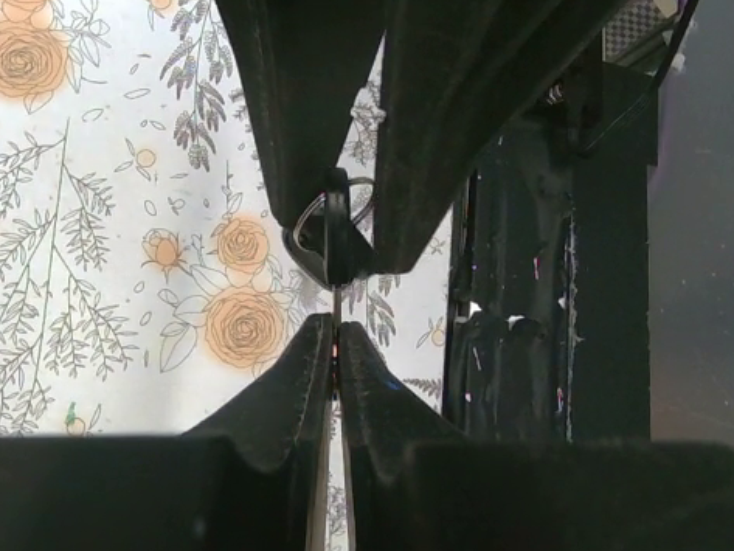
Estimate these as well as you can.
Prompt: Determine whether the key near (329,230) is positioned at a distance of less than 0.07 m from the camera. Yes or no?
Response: no

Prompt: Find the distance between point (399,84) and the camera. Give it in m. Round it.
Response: about 0.09 m

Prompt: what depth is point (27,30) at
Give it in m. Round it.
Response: about 0.29 m

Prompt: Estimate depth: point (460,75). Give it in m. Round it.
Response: about 0.09 m

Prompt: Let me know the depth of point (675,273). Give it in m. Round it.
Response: about 0.39 m

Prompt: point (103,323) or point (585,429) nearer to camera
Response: point (103,323)

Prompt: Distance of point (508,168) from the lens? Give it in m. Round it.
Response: about 0.36 m

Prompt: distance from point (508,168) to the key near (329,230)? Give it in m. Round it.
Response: about 0.26 m

